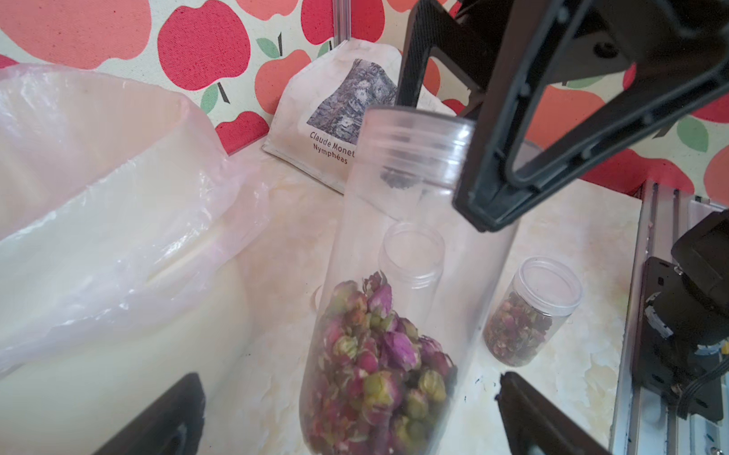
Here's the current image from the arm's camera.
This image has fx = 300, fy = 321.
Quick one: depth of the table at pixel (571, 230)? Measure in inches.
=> About 19.8 in from the camera.
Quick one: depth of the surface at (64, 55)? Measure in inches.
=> About 15.9 in from the camera.
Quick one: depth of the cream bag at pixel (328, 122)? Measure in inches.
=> About 21.8 in from the camera.
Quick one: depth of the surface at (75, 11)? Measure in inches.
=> About 15.6 in from the camera.
